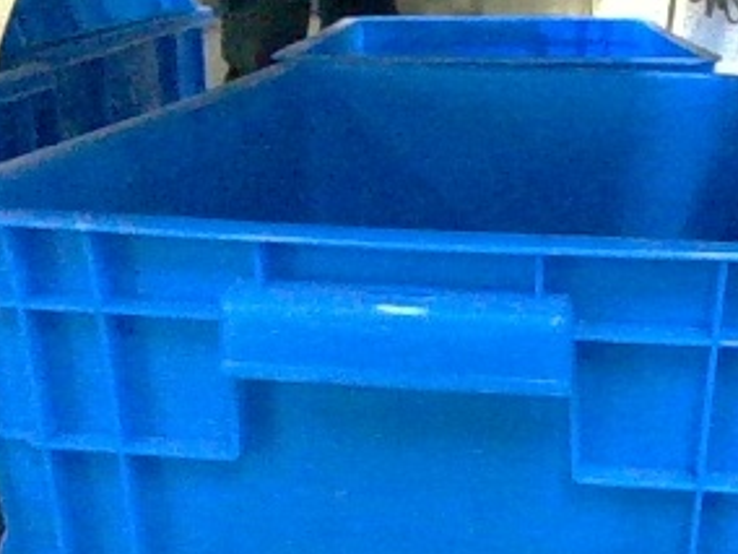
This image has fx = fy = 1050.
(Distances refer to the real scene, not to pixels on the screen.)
> Any idea how far pixel 588,368 is from pixel 700,107? Reply in plain English.
The distance is about 0.413 metres.
> Need depth of pixel 27,404 from the camera. Reply in plain English.
I'd estimate 0.355 metres.
> What depth does the camera see pixel 700,107 at? Reply in plain English.
That's 0.665 metres.
> Give me the depth of pixel 48,329. Reply in plain English.
About 0.344 metres.
